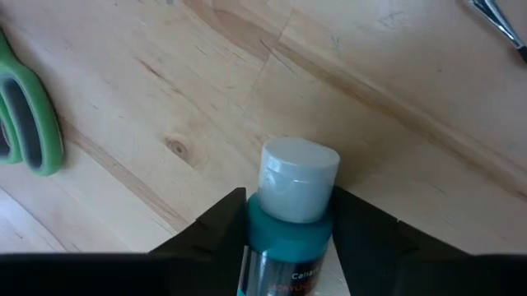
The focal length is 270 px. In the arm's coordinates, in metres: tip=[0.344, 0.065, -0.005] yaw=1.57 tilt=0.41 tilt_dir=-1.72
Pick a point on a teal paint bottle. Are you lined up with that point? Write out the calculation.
Teal paint bottle: at (290, 222)
Going straight down, the gripper lands at: (290, 197)
Error right in the image: about 0.006 m
Error up in the image: about 0.001 m
Image right, in the arm's axes = (cos(yaw), sin(yaw)) = (cos(1.57), sin(1.57)) = (0.001, 1.000)
Image up, in the arm's axes = (-sin(yaw), cos(yaw)) = (-1.000, 0.001)
Move = error right * image right + error up * image up = 0.006 * (0.001, 1.000) + 0.001 * (-1.000, 0.001) = (-0.001, 0.006) m
Target = tip + move = (0.344, 0.065) + (-0.001, 0.006) = (0.343, 0.071) m
Length of the move = sqrt((-0.001)^2 + 0.006^2) = 0.006 m
Lined up (within 0.02 m)? 0.006 < 0.02, so yes
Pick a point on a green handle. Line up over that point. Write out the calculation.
Green handle: at (29, 123)
Going straight down, the gripper lands at: (290, 197)
Error right in the image: about -0.178 m
Error up in the image: about 0.018 m
Image right, in the arm's axes = (cos(yaw), sin(yaw)) = (cos(1.57), sin(1.57)) = (0.001, 1.000)
Image up, in the arm's axes = (-sin(yaw), cos(yaw)) = (-1.000, 0.001)
Move = error right * image right + error up * image up = -0.178 * (0.001, 1.000) + 0.018 * (-1.000, 0.001) = (-0.018, -0.178) m
Target = tip + move = (0.344, 0.065) + (-0.018, -0.178) = (0.326, -0.113) m
Length of the move = sqrt((-0.018)^2 + (-0.178)^2) = 0.179 m
Lined up before moving (within 0.02 m)? 0.179 >= 0.02, so no
